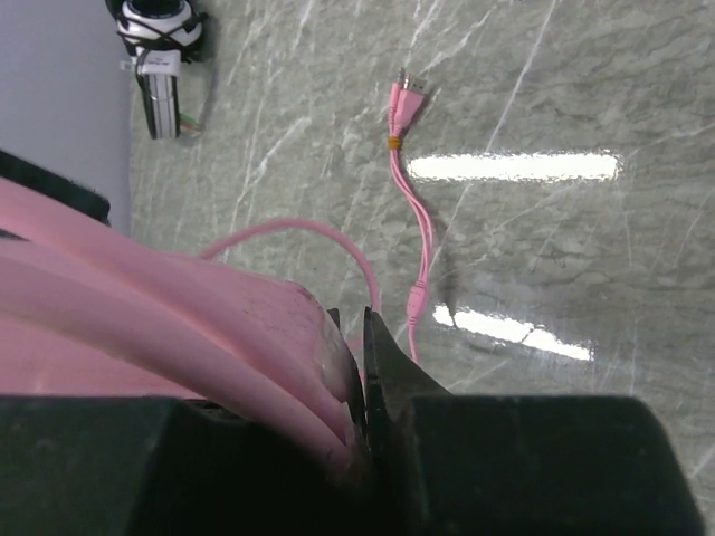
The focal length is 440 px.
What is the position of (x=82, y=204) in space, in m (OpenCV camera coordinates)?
(-0.111, -0.024, 0.171)

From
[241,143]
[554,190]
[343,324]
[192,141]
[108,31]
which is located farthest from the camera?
[108,31]

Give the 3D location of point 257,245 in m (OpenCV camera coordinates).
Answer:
(-0.131, -0.025, 0.531)

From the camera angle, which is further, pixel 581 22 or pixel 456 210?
pixel 456 210

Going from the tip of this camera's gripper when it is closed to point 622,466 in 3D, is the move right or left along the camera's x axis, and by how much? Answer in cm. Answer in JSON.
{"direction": "right", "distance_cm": 2.4}

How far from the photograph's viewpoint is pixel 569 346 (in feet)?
0.994

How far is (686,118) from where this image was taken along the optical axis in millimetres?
253

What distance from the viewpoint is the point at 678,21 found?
0.829 ft

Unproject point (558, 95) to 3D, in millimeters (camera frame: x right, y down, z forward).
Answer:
(132, -117, 298)

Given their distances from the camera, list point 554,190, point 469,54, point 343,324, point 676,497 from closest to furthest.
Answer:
point 676,497, point 343,324, point 554,190, point 469,54

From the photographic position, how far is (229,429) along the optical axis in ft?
0.126

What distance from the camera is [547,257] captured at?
0.309m

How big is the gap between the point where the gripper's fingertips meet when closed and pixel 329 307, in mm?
310

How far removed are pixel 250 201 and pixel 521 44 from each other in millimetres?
346

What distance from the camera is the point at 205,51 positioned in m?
0.586

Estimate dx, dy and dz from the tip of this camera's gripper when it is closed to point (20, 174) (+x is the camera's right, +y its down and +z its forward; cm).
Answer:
(-12.0, -5.2, 0.9)

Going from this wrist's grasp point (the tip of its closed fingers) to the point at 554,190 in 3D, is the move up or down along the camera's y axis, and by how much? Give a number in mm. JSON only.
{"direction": "up", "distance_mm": 71}

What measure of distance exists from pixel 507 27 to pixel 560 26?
0.038m

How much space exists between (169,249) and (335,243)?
1.205ft

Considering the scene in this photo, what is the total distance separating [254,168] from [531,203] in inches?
13.35

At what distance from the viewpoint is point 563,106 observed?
11.67 inches

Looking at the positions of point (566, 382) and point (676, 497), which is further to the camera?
point (566, 382)

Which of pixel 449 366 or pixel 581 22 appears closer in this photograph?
pixel 581 22

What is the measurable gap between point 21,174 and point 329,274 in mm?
311

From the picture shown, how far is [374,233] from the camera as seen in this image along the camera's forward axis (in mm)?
411

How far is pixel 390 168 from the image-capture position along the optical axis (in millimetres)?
395

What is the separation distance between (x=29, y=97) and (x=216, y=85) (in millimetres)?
329
